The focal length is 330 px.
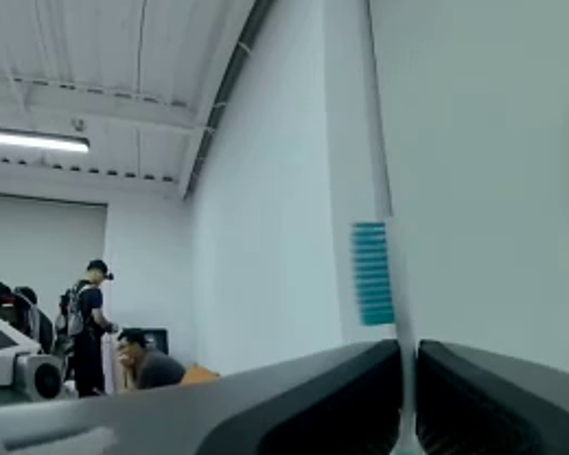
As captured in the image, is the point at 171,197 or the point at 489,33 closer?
the point at 489,33

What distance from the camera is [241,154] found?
1812 millimetres

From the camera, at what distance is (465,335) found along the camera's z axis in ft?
1.906

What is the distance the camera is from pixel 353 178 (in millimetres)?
821

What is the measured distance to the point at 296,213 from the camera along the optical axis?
98.7cm

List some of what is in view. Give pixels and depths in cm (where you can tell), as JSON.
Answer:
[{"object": "toothbrush", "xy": [377, 281], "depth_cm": 10.4}, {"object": "glowing strip light", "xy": [36, 143]}]

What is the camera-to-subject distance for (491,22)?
514mm

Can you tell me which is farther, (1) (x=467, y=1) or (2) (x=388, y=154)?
(2) (x=388, y=154)

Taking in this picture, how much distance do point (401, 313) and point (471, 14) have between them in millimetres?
772

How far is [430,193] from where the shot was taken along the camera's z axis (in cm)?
68.4

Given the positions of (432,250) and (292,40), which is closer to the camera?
(432,250)

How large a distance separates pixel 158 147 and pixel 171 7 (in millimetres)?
2107

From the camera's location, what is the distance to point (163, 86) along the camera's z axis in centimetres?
273.4

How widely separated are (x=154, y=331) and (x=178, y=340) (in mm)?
464

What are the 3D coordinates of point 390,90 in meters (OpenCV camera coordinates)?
(0.276, -0.383, 0.842)

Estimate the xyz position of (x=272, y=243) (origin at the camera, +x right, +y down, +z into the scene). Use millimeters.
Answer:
(-42, 57, 1199)

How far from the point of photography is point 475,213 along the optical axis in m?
0.561

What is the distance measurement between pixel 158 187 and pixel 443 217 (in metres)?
4.522
